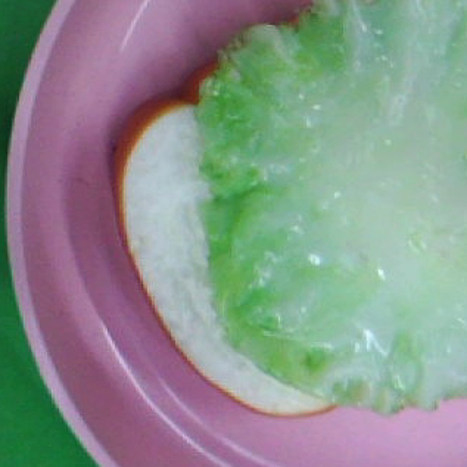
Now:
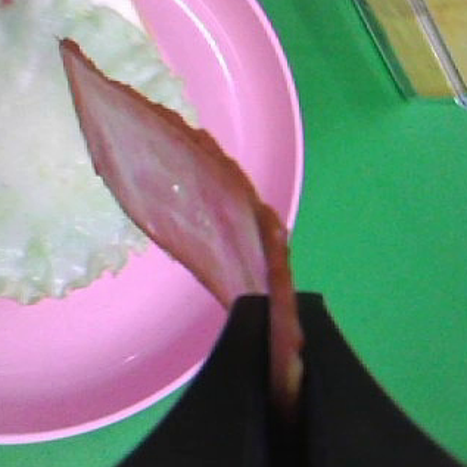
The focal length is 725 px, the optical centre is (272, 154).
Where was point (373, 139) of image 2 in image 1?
out of view
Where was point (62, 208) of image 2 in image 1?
[439, 289]
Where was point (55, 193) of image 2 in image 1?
[430, 268]
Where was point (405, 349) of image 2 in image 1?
out of view
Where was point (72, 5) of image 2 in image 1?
out of view
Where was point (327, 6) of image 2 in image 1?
out of view
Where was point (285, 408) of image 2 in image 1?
on the gripper
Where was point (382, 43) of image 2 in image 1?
out of view
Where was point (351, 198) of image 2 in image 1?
out of view
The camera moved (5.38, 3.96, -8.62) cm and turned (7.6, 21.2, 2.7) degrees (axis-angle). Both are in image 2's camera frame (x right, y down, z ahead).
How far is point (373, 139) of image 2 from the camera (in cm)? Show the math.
In image 1: out of view, so can't triangulate
Estimated depth ≈ 37.8 cm
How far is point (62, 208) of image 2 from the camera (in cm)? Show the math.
In image 1: (439, 289)
Lens distortion: small
With the camera's turn undone = (439, 289) rotated by (-7.6, -21.2, -2.7) degrees = (177, 387)
Parallax in y = 387 − 208 = 179 px
Pixels from centre = 387 − 154 = 233 px
Depth = (focal length × move down − pixels from centre × move ahead) / parallax = (725 × 3.96 − 233 × (-8.62)) / 179 = (2871 − (-2008.46)) / 179 = 4879.46 / 179 = 27.3 cm
